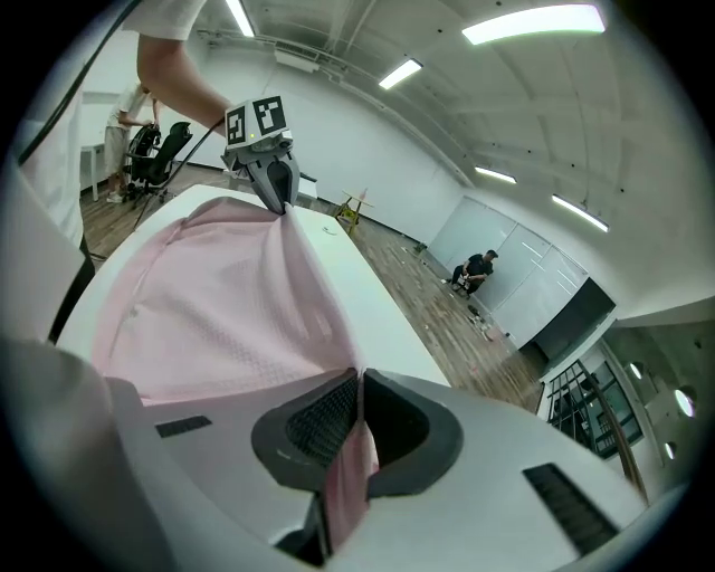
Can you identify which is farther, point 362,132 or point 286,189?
point 362,132

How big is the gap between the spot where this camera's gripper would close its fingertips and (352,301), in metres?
0.236

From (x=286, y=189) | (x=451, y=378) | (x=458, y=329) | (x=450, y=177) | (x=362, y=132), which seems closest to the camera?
(x=286, y=189)

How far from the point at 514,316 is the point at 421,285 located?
2.830 m

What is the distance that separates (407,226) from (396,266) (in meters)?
2.898

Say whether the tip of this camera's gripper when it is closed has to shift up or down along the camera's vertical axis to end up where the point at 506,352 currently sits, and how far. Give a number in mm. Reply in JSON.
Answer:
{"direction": "down", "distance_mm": 1205}

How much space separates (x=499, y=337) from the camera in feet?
9.639

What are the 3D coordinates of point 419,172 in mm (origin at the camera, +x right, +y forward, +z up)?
(1695, 4149, 3344)

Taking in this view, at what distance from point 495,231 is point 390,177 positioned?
333.7 centimetres

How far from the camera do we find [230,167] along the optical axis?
0.653 feet

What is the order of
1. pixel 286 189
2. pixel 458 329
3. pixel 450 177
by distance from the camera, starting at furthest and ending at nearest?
pixel 450 177, pixel 458 329, pixel 286 189

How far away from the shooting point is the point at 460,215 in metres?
4.829

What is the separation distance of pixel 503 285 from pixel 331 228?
4818 mm

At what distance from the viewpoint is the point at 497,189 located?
3770mm

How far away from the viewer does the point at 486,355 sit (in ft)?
6.800

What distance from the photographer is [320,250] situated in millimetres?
456

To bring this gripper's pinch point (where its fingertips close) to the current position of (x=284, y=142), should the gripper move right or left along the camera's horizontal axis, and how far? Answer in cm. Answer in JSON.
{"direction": "left", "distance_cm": 11.5}

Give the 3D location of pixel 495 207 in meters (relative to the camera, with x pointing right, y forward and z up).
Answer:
(3.944, 3.860, 2.376)

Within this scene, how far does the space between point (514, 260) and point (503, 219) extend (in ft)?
4.128

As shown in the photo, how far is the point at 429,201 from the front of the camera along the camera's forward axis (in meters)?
4.796

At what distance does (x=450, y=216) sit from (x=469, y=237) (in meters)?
1.139

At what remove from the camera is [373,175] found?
3978 millimetres

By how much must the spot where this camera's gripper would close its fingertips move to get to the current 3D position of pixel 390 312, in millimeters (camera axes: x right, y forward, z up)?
(74, 268, -2)

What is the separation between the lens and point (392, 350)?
0.930 feet

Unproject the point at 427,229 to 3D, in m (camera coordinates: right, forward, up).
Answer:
(2.301, 5.413, 2.030)

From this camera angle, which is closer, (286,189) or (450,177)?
(286,189)

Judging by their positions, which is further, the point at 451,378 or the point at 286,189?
the point at 451,378
